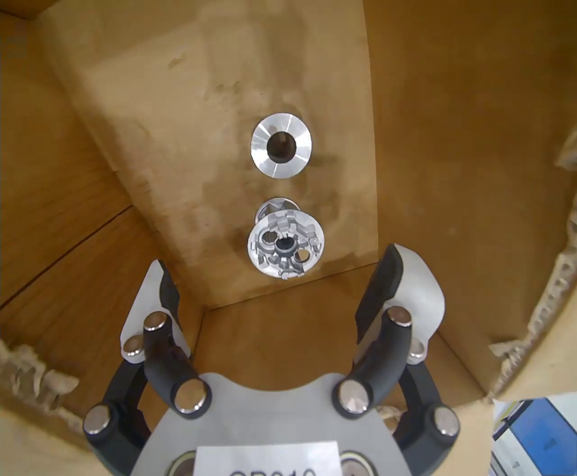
Of pixel (239, 102) and pixel (296, 184), the camera is farther from pixel (296, 184).
In camera coordinates, pixel (126, 217) has a depth of 19.8 cm.
Relative to the camera, pixel (234, 256) sits at a depth of 24.7 cm.
Of the two, pixel (344, 268) and pixel (163, 367), the one nearest the camera is pixel (163, 367).
Along the camera's viewing axis, pixel (345, 137) is 20.0 cm out.
